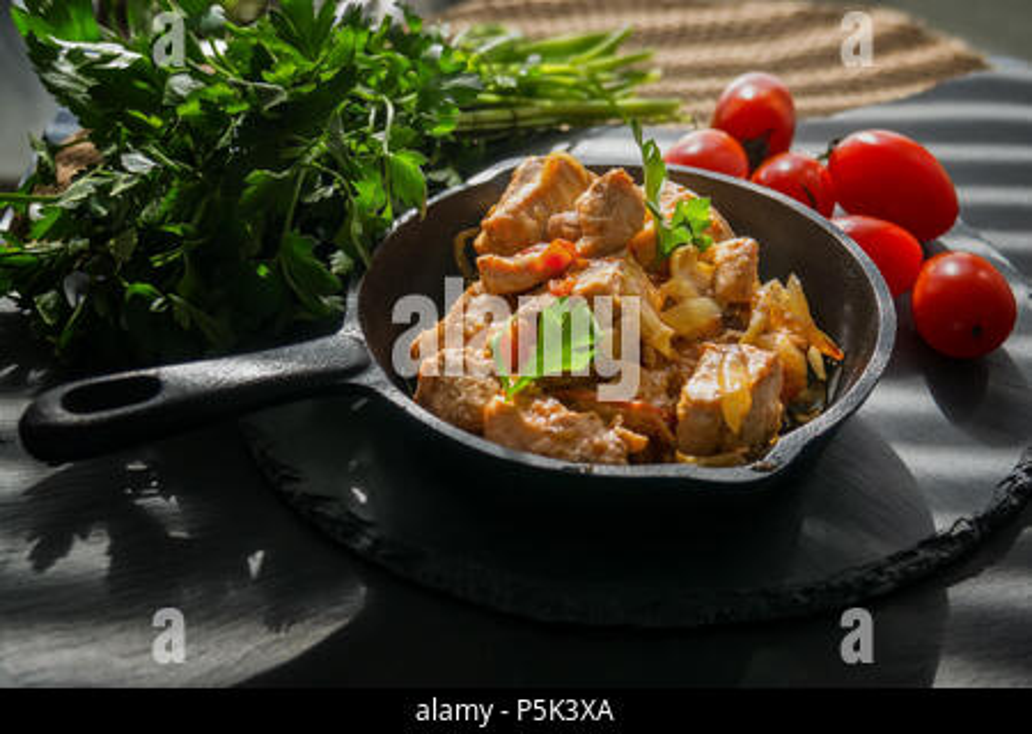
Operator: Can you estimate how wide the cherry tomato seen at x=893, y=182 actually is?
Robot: 3.0 cm
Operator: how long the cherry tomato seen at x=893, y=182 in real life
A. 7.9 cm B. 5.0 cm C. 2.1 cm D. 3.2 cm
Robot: B
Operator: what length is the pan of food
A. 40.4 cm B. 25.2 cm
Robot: B
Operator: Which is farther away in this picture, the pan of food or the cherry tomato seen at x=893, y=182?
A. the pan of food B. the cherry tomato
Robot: B
